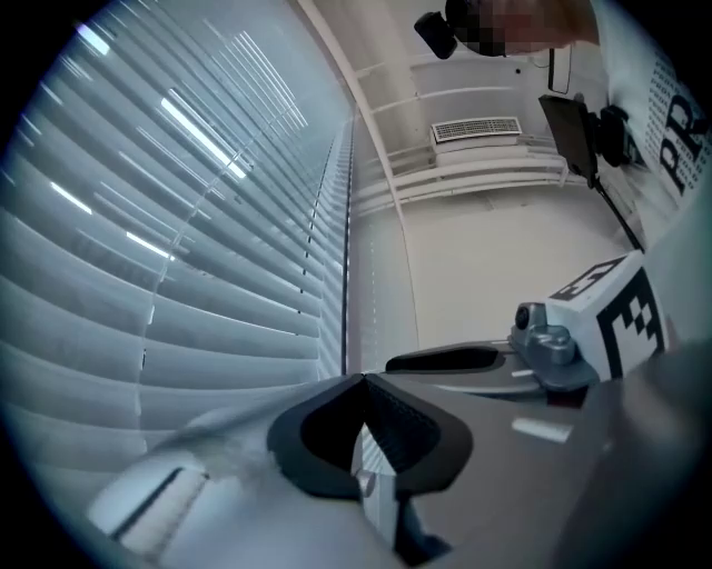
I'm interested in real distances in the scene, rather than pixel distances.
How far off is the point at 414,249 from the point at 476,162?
47.43 inches

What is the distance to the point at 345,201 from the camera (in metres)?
0.254

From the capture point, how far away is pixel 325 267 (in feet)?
0.688

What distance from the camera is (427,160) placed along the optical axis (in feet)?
5.878

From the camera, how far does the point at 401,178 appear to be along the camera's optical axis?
1.589 m

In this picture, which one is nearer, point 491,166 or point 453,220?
point 491,166

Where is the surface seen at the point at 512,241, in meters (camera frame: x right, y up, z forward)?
(1.708, 0.499, 1.452)

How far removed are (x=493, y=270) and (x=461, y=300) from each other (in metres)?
0.493

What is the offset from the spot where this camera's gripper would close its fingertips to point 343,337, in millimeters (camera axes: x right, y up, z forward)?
(-25, 0, 62)

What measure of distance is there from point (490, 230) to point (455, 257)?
58.6 cm

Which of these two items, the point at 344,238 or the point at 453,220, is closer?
the point at 344,238

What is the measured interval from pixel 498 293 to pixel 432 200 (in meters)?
1.507

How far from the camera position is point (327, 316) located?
0.183 metres

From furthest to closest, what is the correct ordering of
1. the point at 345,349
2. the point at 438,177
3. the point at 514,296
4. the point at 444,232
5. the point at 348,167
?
1. the point at 444,232
2. the point at 438,177
3. the point at 514,296
4. the point at 348,167
5. the point at 345,349

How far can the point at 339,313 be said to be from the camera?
18.2cm

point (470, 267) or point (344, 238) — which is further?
point (470, 267)

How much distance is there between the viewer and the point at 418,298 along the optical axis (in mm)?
1621

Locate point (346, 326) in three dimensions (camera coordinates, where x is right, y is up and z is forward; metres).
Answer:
(-0.013, -0.043, 0.176)

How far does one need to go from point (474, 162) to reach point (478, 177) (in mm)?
181

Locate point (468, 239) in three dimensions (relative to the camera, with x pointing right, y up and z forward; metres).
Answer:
(1.244, 0.532, 1.666)

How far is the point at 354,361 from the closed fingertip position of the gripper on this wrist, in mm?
70

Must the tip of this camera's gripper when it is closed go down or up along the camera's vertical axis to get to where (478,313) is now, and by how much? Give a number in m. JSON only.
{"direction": "down", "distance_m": 0.204}

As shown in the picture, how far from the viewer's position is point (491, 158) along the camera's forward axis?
4.131 feet

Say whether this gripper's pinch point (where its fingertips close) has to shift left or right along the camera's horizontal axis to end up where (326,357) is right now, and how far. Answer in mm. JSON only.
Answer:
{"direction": "left", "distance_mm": 42}

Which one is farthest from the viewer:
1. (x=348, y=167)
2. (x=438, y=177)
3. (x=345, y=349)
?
(x=438, y=177)

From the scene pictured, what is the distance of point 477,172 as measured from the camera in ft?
4.690

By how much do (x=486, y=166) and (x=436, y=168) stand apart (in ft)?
1.868
